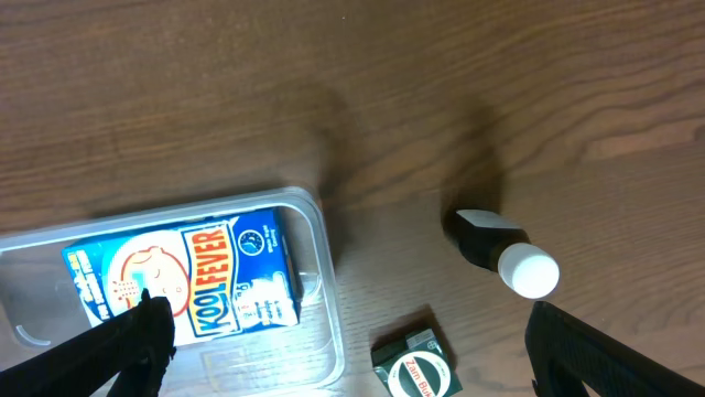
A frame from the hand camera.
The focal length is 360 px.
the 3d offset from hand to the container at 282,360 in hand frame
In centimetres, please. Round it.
The displacement from the fingertips to the container at 282,360 in the end-effector frame is 7 cm left, 22 cm down and 18 cm forward.
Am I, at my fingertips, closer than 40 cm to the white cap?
yes
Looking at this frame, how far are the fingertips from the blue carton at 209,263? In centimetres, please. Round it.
Straight-line range from the fingertips to the blue carton: 23 cm.
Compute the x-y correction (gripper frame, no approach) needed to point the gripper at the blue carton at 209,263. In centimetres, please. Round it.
The alignment correction needed for the blue carton at 209,263 in the end effector's frame is 12 cm left and 10 cm down.
